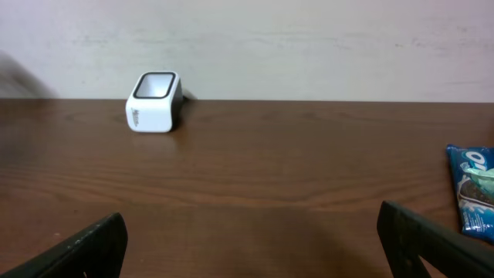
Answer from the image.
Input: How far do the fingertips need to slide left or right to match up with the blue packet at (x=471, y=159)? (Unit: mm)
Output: Right by 320 mm.
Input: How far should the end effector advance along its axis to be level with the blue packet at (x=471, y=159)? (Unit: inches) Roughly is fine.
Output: 9 in.
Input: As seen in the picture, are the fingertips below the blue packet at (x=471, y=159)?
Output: Yes.
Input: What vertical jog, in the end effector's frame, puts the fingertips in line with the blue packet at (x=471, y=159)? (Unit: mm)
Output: Down by 103 mm.
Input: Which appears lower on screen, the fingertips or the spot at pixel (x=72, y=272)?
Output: The spot at pixel (x=72, y=272).
